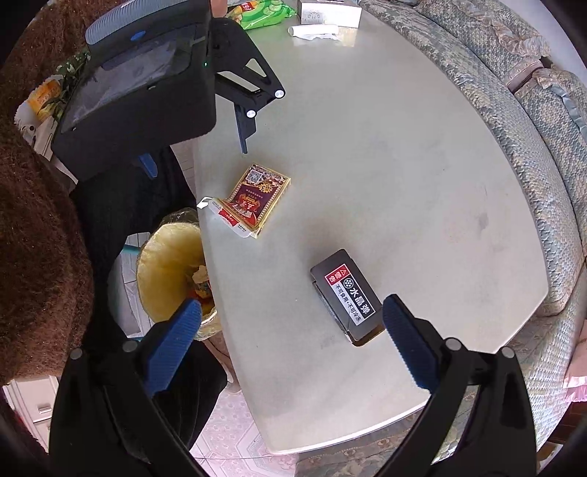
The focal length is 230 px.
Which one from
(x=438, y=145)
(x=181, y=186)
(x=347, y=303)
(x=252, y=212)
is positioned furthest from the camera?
(x=181, y=186)

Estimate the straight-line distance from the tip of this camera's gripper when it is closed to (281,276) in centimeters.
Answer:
13.1

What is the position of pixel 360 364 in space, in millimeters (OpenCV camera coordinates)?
(79, 155, 231)

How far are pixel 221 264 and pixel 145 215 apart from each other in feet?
1.136

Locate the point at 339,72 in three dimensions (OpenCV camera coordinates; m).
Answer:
(0.093, -0.329, 0.363)

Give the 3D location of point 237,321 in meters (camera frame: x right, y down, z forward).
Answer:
(-0.066, 0.101, 0.244)

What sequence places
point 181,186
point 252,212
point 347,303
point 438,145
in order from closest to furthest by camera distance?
point 347,303 → point 252,212 → point 438,145 → point 181,186

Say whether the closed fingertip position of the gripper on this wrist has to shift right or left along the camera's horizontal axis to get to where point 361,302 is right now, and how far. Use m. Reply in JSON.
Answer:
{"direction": "right", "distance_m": 0.070}

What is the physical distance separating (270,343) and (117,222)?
1.409ft

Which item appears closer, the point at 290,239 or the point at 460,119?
the point at 290,239

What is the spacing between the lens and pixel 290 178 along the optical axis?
10.64 inches

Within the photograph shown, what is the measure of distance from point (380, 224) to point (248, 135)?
7.73 inches

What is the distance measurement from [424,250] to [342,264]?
0.131 metres

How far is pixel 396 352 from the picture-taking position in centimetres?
23.4

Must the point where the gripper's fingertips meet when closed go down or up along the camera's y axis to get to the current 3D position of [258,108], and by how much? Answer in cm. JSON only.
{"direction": "up", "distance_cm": 13.6}

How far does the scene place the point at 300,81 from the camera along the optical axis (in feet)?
1.148

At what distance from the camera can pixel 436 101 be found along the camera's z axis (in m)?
0.359

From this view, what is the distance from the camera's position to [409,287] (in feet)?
0.843

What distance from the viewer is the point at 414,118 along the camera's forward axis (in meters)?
0.336

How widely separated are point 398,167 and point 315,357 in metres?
0.285

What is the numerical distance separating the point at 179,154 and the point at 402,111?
870mm

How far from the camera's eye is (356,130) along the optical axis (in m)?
0.319

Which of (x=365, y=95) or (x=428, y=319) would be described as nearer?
(x=428, y=319)

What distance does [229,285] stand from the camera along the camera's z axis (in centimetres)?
25.5

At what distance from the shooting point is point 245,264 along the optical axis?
0.262 m

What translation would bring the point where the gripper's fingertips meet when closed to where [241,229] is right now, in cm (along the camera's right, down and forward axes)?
(-5.8, -4.3, 10.8)

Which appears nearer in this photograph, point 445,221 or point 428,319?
point 428,319
